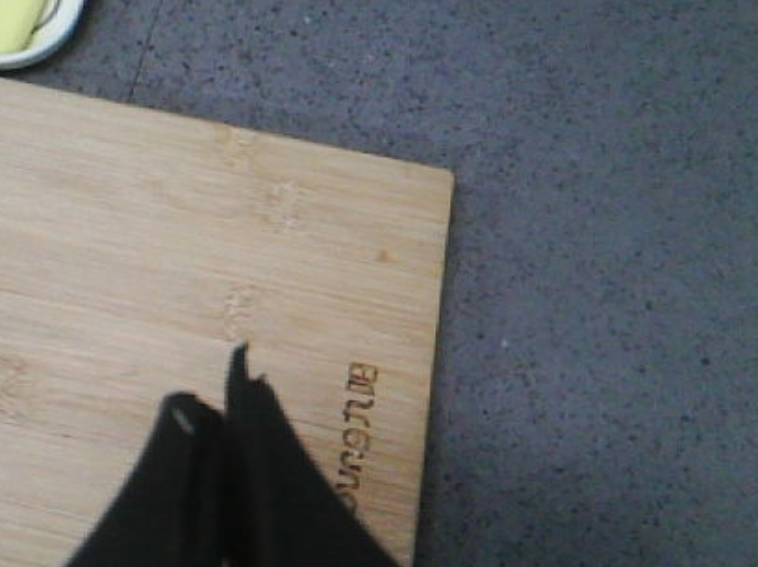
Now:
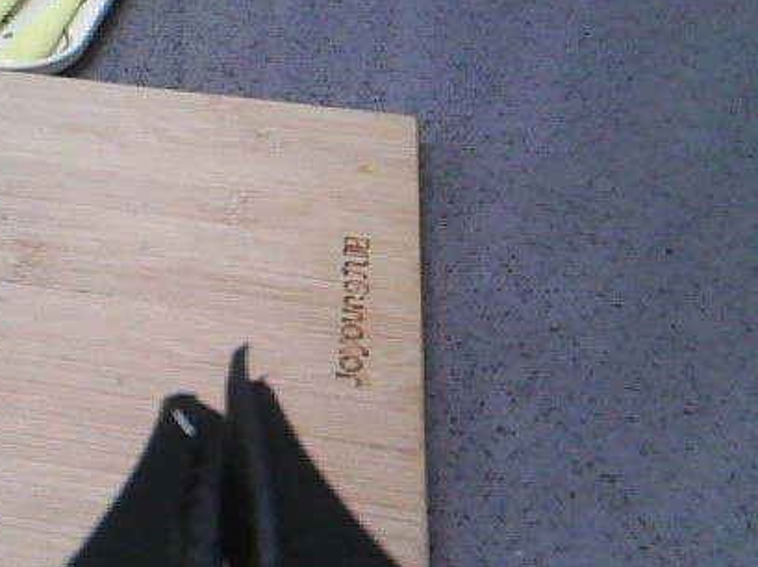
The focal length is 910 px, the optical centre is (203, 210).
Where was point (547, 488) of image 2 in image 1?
out of view
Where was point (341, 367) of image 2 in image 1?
hidden
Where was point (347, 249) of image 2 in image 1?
[352, 381]
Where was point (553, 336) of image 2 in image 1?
[556, 481]
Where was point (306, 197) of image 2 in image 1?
[315, 298]
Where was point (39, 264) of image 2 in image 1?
[21, 393]
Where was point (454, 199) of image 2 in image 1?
[482, 274]
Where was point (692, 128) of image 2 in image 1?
out of view
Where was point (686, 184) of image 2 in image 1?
[746, 257]
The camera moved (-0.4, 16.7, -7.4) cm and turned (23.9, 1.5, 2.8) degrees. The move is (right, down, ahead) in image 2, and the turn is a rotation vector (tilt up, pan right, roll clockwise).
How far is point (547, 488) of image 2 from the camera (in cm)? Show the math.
Match in image 1: out of view, so can't triangulate
Depth by eye ~ 28.8 cm
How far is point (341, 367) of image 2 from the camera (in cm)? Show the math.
Match in image 1: hidden, so can't triangulate
Depth by eye ~ 30.0 cm
